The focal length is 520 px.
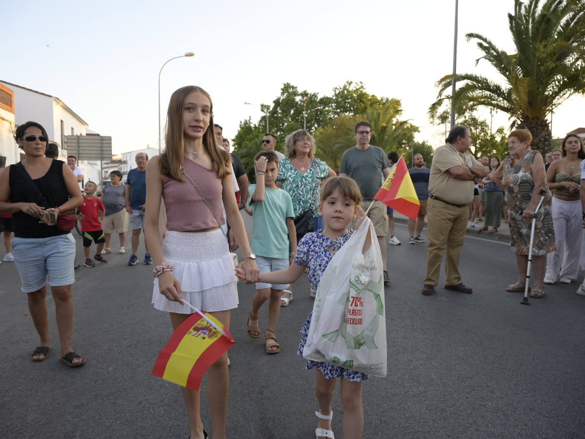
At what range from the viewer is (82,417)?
3.26 m

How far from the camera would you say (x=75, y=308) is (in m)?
6.04

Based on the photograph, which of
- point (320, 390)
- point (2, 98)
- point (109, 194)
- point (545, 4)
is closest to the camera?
point (320, 390)

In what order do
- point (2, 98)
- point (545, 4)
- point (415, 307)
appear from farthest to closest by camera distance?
point (2, 98), point (545, 4), point (415, 307)

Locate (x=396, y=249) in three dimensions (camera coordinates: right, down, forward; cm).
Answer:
(214, 63, 1070)

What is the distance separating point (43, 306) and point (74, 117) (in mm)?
50392

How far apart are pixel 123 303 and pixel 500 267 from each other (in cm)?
600

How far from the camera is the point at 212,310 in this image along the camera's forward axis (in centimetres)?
279

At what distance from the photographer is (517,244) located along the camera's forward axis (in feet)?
22.4

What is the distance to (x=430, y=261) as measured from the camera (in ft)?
21.9

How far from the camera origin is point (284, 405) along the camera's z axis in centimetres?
342

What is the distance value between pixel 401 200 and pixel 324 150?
155 ft

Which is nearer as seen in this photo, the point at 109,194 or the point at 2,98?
the point at 109,194

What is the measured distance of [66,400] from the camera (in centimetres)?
350

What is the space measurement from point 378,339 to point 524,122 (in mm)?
18738

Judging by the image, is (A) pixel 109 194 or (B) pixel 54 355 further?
(A) pixel 109 194

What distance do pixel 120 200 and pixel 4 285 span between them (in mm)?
3388

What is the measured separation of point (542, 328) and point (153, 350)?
12.3ft

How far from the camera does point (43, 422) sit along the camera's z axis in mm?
3192

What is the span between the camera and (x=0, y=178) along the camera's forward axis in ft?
13.7

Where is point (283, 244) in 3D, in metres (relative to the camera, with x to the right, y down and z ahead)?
(-0.09, 0.24, 4.88)

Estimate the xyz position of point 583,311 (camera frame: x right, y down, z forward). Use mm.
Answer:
(3216, 1015, 5799)

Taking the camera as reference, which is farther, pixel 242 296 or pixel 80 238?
pixel 80 238
